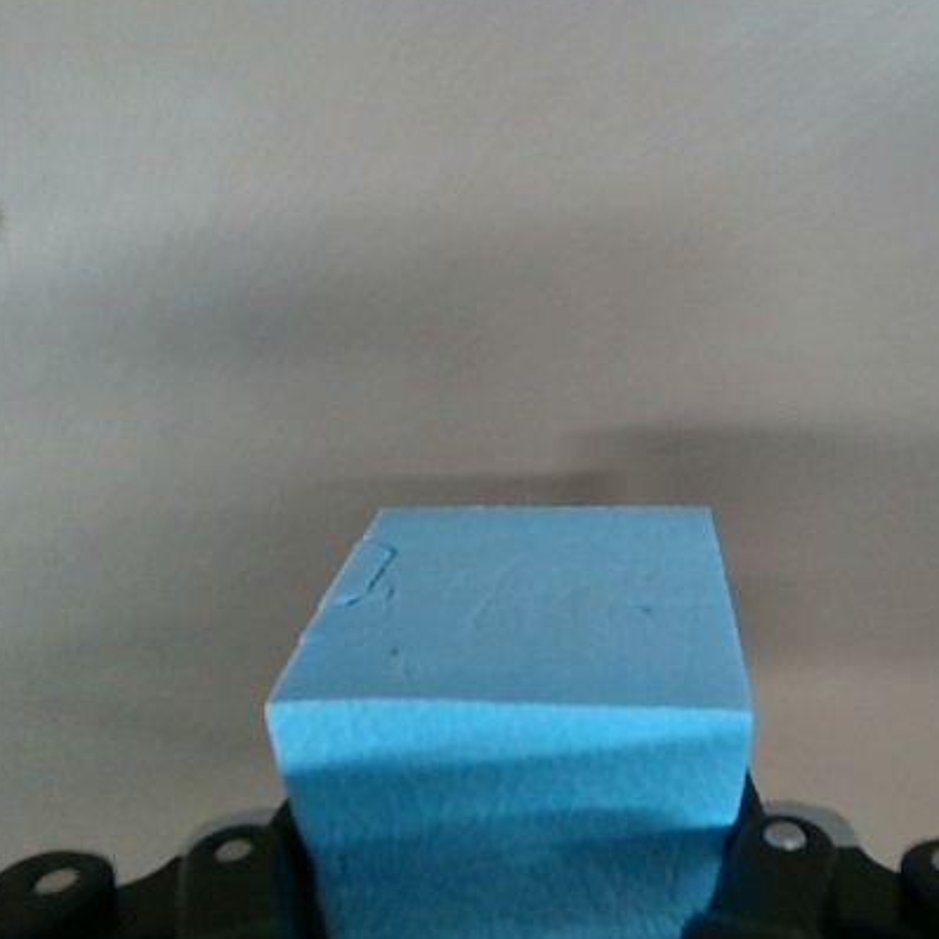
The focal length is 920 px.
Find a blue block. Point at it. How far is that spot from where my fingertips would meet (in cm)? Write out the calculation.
Where the fingertips would meet: at (535, 756), depth ≈ 16.4 cm
Blue block: at (508, 713), depth ≈ 11.2 cm
Forward = object depth - fingertip depth = 11.2 - 16.4 = -5.2 cm
Right of the fingertips ≈ 0.0 cm
Down from the fingertips ≈ -2.4 cm
Straight-line distance = √(forward² + right² + down²) = √((-5.2)² + 0.0² + (-2.4)²) = 5.7 cm
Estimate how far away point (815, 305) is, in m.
0.204
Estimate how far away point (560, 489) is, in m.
0.221
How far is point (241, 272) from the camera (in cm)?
21.1
